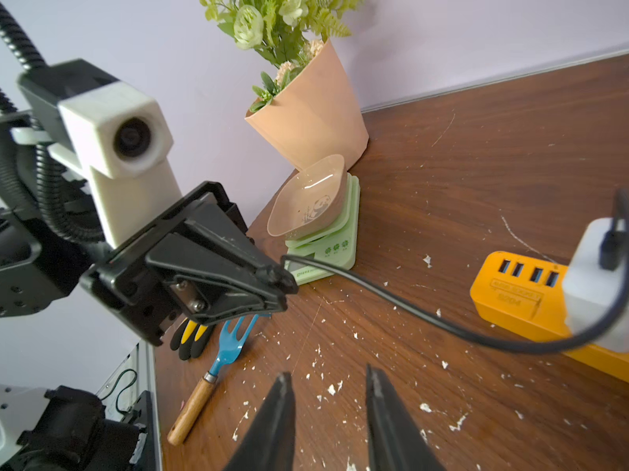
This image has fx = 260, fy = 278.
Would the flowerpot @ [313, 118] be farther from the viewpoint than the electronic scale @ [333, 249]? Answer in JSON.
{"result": true}
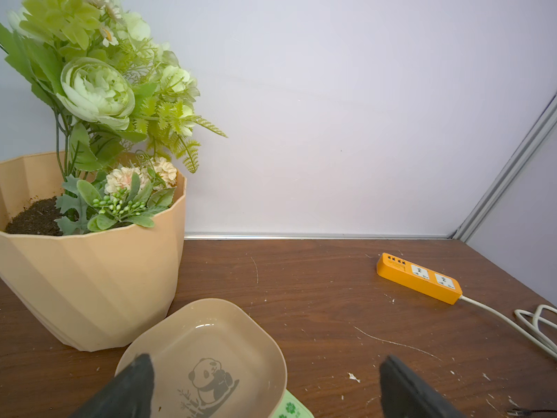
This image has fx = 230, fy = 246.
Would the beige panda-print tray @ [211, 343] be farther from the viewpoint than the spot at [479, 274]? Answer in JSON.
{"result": false}
